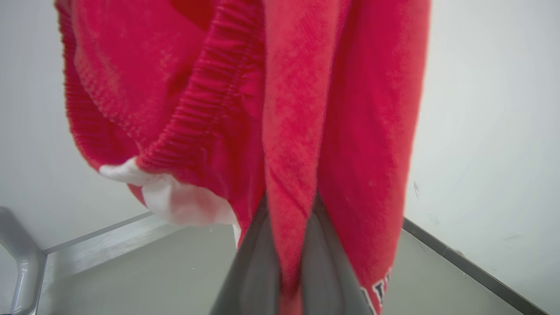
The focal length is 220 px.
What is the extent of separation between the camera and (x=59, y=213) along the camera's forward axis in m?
0.598

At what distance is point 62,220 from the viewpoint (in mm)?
612

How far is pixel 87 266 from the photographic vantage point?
62.5cm

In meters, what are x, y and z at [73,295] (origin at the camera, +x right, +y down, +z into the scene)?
(-0.549, 0.323, 0.555)

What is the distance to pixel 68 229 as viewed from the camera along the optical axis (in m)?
0.632

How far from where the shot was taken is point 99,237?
693 mm

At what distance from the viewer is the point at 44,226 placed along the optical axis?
0.592m

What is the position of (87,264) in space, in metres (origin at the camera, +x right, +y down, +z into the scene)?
(-0.572, 0.270, 0.629)

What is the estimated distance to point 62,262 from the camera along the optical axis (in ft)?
2.063

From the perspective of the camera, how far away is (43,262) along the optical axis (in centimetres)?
60.8

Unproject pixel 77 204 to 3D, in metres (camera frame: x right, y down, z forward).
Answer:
(-0.586, 0.090, 0.616)

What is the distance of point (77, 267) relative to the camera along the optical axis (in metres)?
0.619
